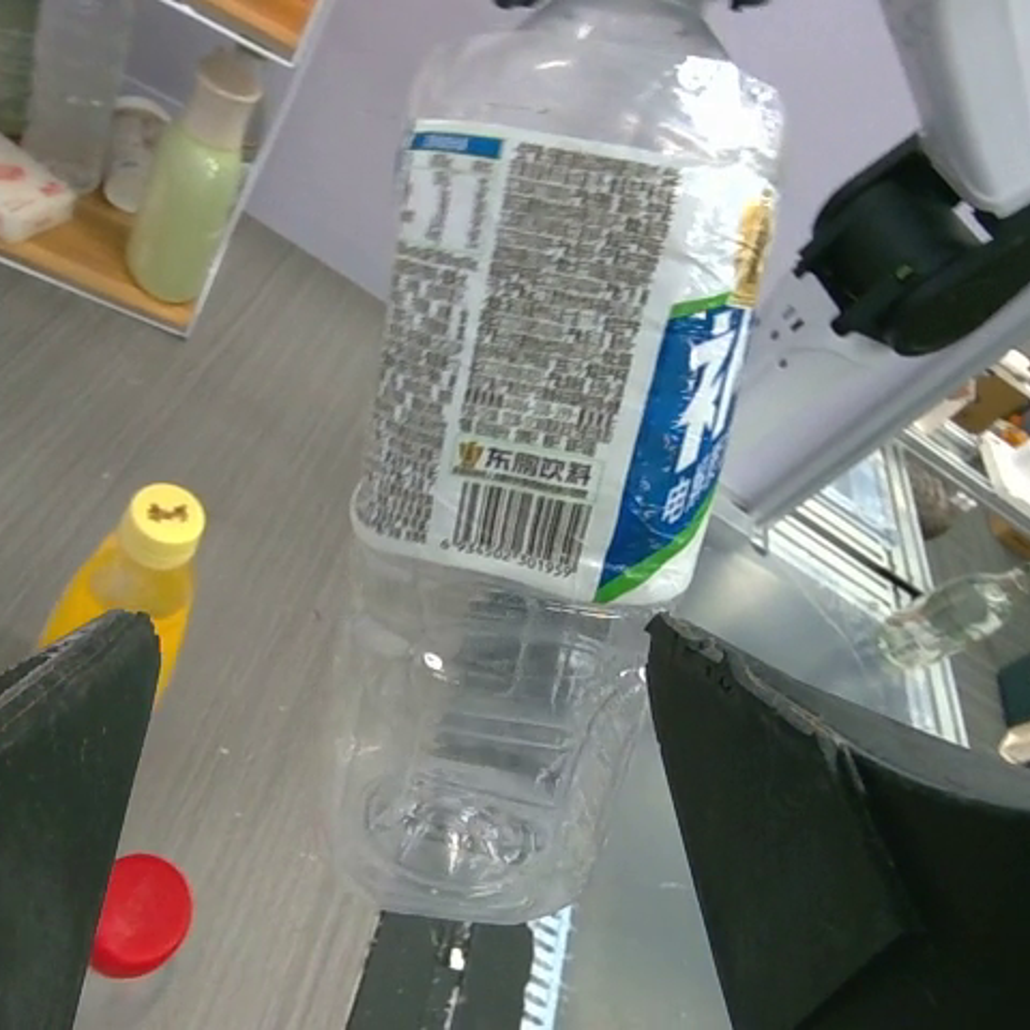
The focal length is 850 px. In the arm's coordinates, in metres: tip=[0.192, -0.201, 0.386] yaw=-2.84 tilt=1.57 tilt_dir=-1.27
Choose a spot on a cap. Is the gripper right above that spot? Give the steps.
Cap: pixel (146, 910)
Going straight down, the gripper lands at: (355, 672)
Gap right in the image ≈ -0.010 m
Gap up in the image ≈ -0.016 m
Image right, in the arm's axes = (cos(yaw), sin(yaw)) = (cos(-2.84), sin(-2.84)) = (-0.955, -0.297)
Image up, in the arm's axes = (-sin(yaw), cos(yaw)) = (0.297, -0.955)
Move = gap right * image right + gap up * image up = -0.010 * (-0.955, -0.297) + (-0.016) * (0.297, -0.955) = (0.005, 0.018) m
Goal = tip + move = (0.192, -0.201) + (0.005, 0.018) = (0.197, -0.183) m
Length of the move = sqrt(0.005^2 + 0.018^2) = 0.019 m
Lined up (within 0.02 m)? 0.019 < 0.02, so yes
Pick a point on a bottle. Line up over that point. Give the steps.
Bottle: pixel (591, 162)
Going straight down, the gripper lands at: (355, 672)
Gap right in the image ≈ -0.004 m
Gap up in the image ≈ 0.036 m
Image right, in the arm's axes = (cos(yaw), sin(yaw)) = (cos(-2.84), sin(-2.84)) = (-0.955, -0.297)
Image up, in the arm's axes = (-sin(yaw), cos(yaw)) = (0.297, -0.955)
Move = gap right * image right + gap up * image up = -0.004 * (-0.955, -0.297) + 0.036 * (0.297, -0.955) = (0.015, -0.033) m
Goal = tip + move = (0.192, -0.201) + (0.015, -0.033) = (0.207, -0.234) m
Length of the move = sqrt(0.015^2 + (-0.033)^2) = 0.036 m
Lined up before moving (within 0.02 m)? 0.036 >= 0.02, so no
